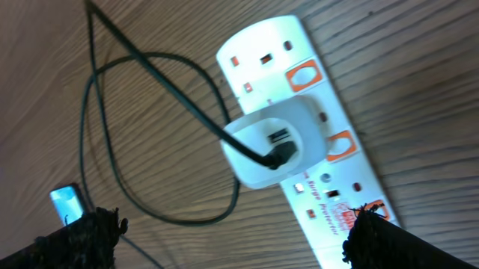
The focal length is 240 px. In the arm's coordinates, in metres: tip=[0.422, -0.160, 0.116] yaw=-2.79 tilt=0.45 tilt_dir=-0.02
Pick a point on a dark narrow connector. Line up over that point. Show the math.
Dark narrow connector: pixel (283, 150)
Spot straight below the gripper: (279, 165)
Error right in the image ≈ 0.004 m
Error up in the image ≈ 0.013 m
Image right, in the arm's axes = (cos(yaw), sin(yaw)) = (cos(-2.79), sin(-2.79)) = (-0.939, -0.344)
Image up, in the arm's axes = (-sin(yaw), cos(yaw)) = (0.344, -0.939)
Move = error right × image right + error up × image up = 0.004 × (-0.939, -0.344) + 0.013 × (0.344, -0.939) = (0.001, -0.014) m
New position = tip + move = (0.422, -0.160) + (0.001, -0.014) = (0.423, -0.174) m
Distance to move = √(0.001² + (-0.014)²) = 0.014 m
Already lined up (within 0.02 m)? 0.014 < 0.02, so yes
